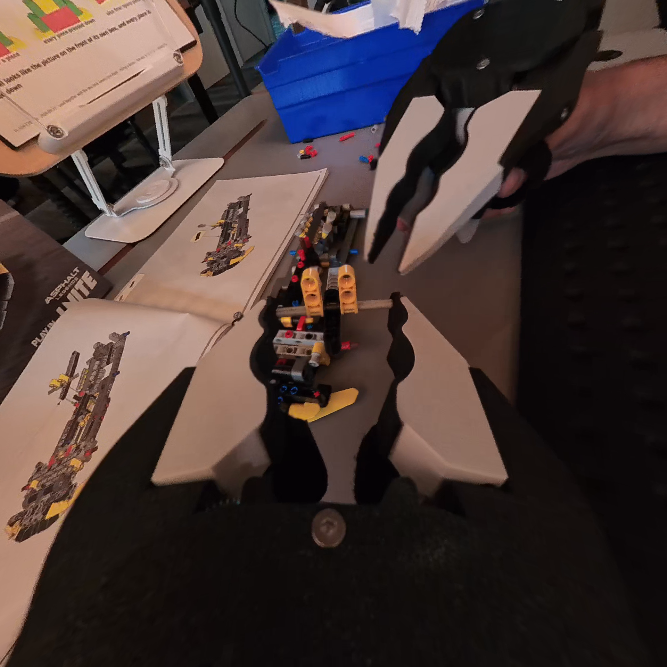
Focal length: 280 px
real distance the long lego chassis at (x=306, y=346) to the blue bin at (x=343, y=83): 39.3 cm
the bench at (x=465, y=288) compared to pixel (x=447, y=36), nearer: Pixel (x=447, y=36)
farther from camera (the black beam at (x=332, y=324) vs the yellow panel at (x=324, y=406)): The yellow panel
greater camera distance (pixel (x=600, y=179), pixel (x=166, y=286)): Pixel (x=166, y=286)
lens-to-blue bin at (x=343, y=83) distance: 38.0 cm
